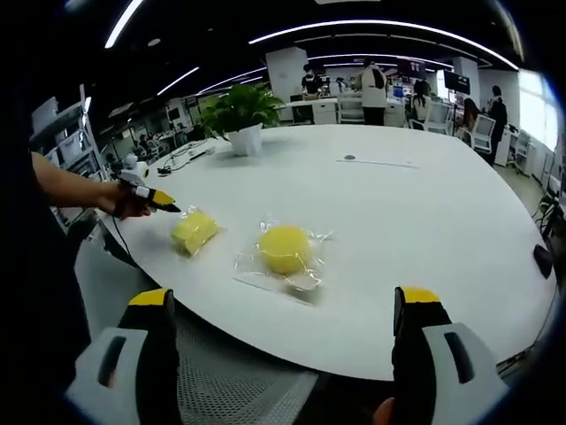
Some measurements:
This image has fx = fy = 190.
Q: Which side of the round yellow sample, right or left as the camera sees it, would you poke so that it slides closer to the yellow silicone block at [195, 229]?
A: Right.
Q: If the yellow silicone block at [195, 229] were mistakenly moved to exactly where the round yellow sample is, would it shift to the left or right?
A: Right.
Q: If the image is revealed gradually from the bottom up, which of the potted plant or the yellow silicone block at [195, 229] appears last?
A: The potted plant.
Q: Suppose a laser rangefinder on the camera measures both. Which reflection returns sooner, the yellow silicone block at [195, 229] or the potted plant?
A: The yellow silicone block.
